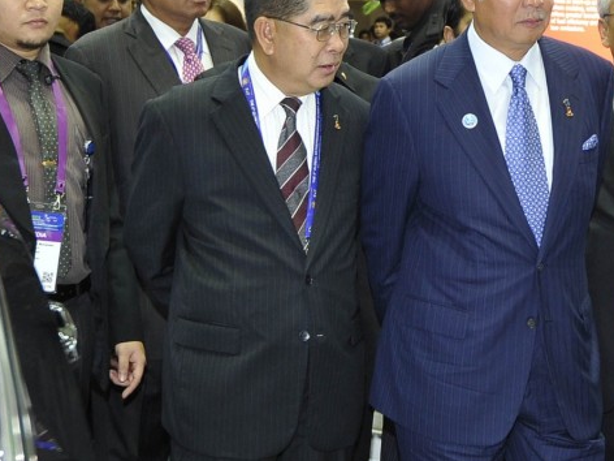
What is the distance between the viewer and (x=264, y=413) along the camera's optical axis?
2691 mm

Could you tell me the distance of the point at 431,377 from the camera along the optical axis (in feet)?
8.74

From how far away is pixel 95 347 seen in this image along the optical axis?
3.12 metres

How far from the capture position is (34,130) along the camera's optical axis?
2.98 metres

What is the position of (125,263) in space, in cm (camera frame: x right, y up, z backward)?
(-42, -8, -312)

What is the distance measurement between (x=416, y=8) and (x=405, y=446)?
2555mm

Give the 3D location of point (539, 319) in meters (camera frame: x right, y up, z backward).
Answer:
(0.48, -0.18, -2.66)

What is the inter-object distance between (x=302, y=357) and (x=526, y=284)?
49cm

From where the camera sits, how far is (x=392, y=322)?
9.06ft

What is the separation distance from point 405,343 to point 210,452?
465 millimetres

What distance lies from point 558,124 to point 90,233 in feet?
3.70

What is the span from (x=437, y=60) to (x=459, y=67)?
0.05 metres

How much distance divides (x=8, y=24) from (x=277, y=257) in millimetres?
838

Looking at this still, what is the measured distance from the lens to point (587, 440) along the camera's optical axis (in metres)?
2.71

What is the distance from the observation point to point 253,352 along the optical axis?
2.68m

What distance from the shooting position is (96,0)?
600 cm

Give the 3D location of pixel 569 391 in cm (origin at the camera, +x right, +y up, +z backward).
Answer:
(55, -34, -268)

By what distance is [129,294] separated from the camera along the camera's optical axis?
3110 millimetres
